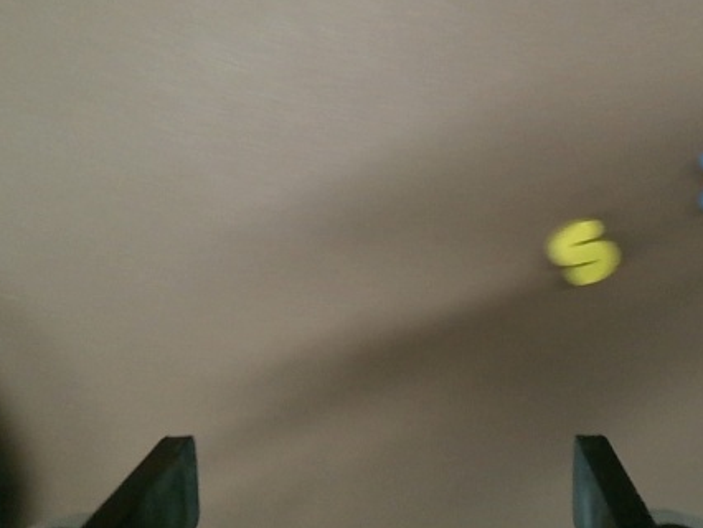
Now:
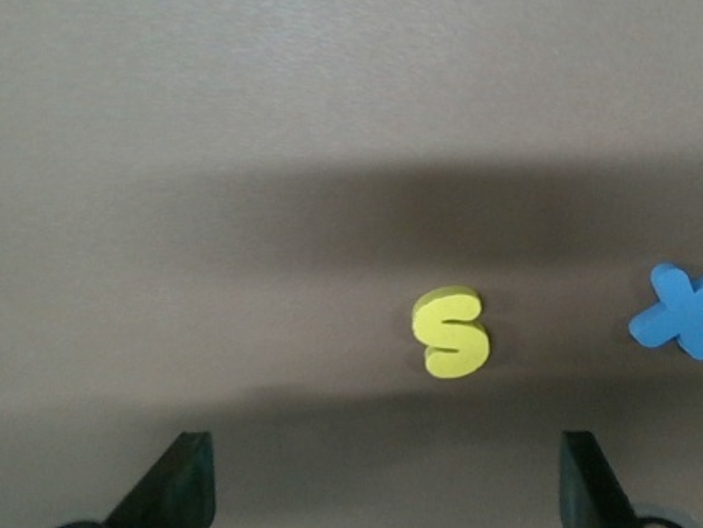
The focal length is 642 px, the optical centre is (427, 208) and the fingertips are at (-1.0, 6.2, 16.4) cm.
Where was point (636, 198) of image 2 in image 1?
[669, 114]
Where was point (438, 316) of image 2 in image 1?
[567, 243]
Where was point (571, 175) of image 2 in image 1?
[619, 115]
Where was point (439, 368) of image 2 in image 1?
[582, 278]
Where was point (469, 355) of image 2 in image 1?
[605, 261]
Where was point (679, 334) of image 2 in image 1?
out of view
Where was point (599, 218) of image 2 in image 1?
[650, 136]
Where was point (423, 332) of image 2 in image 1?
[558, 258]
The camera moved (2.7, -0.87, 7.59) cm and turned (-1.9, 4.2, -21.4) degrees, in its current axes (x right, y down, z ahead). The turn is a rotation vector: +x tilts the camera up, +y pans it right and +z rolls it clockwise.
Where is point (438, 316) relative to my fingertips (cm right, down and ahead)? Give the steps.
Same point in image 1: (567, 243)
Lens distortion: small
With the camera's turn undone = (567, 243) rotated by (1.9, -4.2, 21.4) degrees = (501, 261)
Shift in x = 501 - 438 = 63 px
Pixels from centre = 501 - 427 = 74 px
Depth = (focal length · move right - pixels from centre · move ahead) / shift = (642 · 2.7 - 74 · 7.59) / 63 = (1733.4 - 561.66) / 63 = 1171.74 / 63 = 18.6 cm
Right of the camera = (x - centre x) · depth / focal length = (438 - 427) · 18.6 / 642 = 0.3 cm
Down from the camera = (y - centre y) · depth / focal length = (316 - 208) · 18.6 / 642 = 3.1 cm
Offset = (right, down, depth) - fingertips = (0.3, 3.1, 18.6) - (-1.0, 6.2, 16.4) = (1.3, -3.1, 2.2) cm
Between the fingers? no
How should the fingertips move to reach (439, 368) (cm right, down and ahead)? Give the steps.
Same point in image 1: (582, 278)
Lens distortion: small
With the camera's turn undone = (582, 278) rotated by (1.9, -4.2, 21.4) degrees = (502, 298)
Shift in y = 298 - 368 = -70 px
Pixels from centre = 298 - 208 = 90 px
Depth = (focal length · move down - pixels from centre · move ahead) / shift = (642 · (-0.87) - 90 · 7.59) / (-70) = (-558.54 - 683.1) / (-70) = -1241.64 / (-70) = 17.7 cm
Right of the camera = (x - centre x) · depth / focal length = (439 - 427) · 17.7 / 642 = 0.3 cm
Down from the camera = (y - centre y) · depth / focal length = (368 - 208) · 17.7 / 642 = 4.4 cm
Offset = (right, down, depth) - fingertips = (0.3, 4.4, 17.7) - (-1.0, 6.2, 16.4) = (1.3, -1.8, 1.3) cm
Between the fingers? maybe
